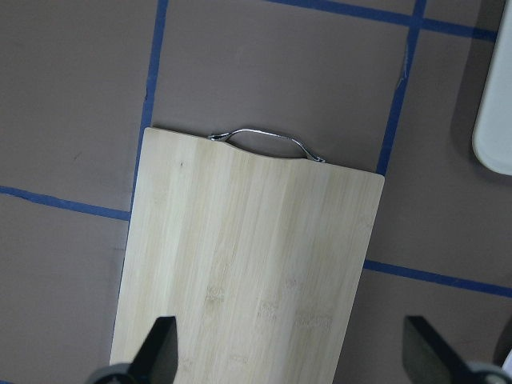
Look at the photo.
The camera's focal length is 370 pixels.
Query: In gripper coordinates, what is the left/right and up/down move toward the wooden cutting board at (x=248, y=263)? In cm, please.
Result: Go 2.4cm to the left and 3.9cm down.
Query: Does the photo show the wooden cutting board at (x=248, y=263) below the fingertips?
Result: No.
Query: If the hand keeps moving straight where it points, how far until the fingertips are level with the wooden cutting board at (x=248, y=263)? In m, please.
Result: Roughly 0.216m ahead of the tips.
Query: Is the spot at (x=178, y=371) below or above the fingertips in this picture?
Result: The spot at (x=178, y=371) appears below the fingertips in the picture.
